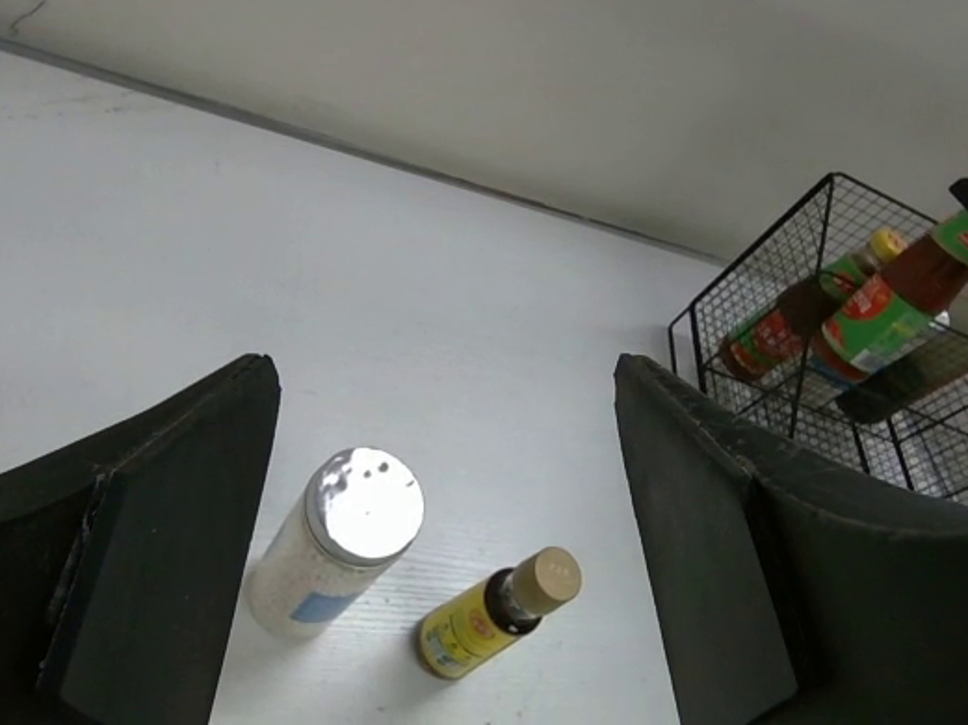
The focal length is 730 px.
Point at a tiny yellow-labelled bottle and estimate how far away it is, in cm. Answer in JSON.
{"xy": [502, 608], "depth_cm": 38.1}
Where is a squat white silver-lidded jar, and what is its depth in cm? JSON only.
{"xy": [353, 519], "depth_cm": 33.6}
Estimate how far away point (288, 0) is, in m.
0.612
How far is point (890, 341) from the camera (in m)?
0.556
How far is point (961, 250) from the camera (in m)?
0.507
